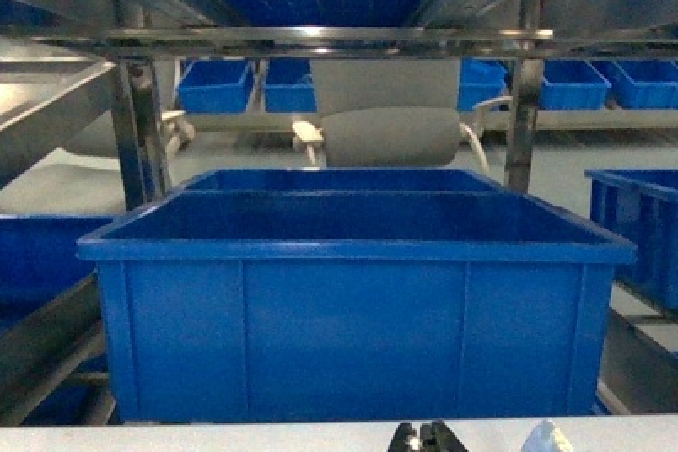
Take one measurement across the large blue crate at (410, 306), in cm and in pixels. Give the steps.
True size ≈ 43.0 cm
Endpoints: (103, 306), (606, 306)
Apparent size = 606 - 103 = 503 px
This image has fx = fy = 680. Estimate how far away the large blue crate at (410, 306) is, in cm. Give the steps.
Depth = focal length * true size / apparent size = 680 * 43.0 / 503 = 58.1 cm
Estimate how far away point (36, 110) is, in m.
0.812
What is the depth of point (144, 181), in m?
1.188
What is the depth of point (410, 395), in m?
0.606
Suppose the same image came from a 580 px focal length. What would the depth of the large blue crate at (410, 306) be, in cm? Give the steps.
Depth = focal length * true size / apparent size = 580 * 43.0 / 503 = 49.6 cm
